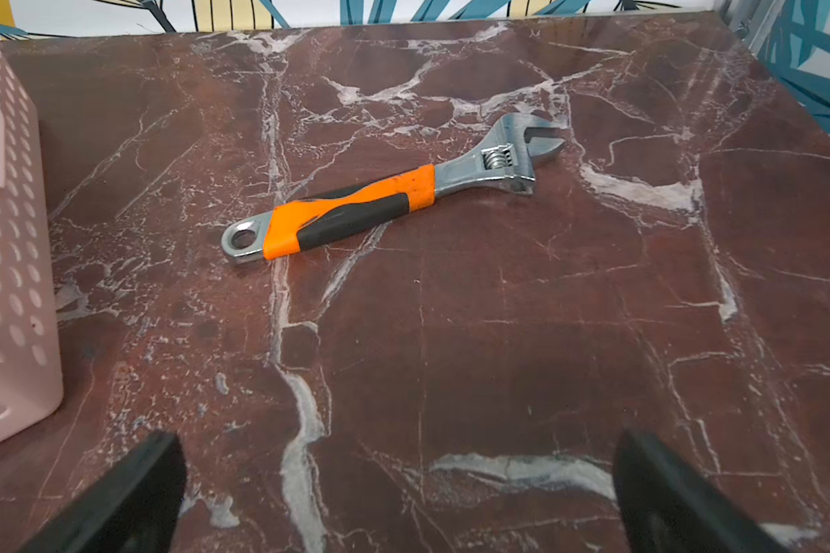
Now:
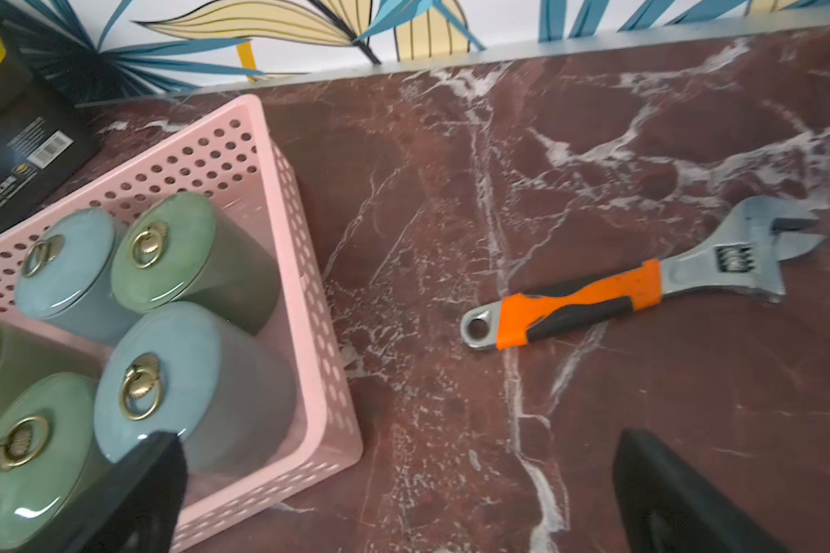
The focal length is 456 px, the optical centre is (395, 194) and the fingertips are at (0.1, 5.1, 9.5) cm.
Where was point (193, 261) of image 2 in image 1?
out of view
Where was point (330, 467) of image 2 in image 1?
out of view
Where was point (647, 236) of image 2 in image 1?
[426, 154]
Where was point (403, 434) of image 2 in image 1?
[129, 372]
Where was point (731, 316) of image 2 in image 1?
[495, 211]
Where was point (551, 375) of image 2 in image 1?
[324, 280]
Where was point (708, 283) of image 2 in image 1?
[475, 179]
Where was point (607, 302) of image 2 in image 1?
[383, 199]
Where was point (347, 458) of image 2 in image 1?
[29, 403]
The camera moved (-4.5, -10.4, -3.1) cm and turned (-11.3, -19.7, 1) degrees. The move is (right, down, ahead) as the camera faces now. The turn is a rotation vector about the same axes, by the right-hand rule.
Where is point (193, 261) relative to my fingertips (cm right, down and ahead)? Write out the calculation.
Match in image 1: out of view, so can't triangulate
Estimated depth ≈ 28.6 cm
Right of the camera ≈ -12.7 cm
Down from the camera ≈ 3.9 cm
From the fingertips = (right, down, depth) − fingertips = (-12.7, 3.9, 28.6) − (0.1, 5.1, 9.5) = (-12.8, -1.2, 19.1) cm
If I closed now, would that point be between the fingertips? no
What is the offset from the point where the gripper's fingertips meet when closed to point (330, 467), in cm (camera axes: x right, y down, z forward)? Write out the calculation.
Match in image 1: out of view, so can't triangulate
Estimated depth ≈ 25.7 cm
Right of the camera ≈ -3.7 cm
Down from the camera ≈ 14.4 cm
From the fingertips = (right, down, depth) − fingertips = (-3.7, 14.4, 25.7) − (0.1, 5.1, 9.5) = (-3.8, 9.3, 16.2) cm
If I closed now, would that point be between the fingertips? no
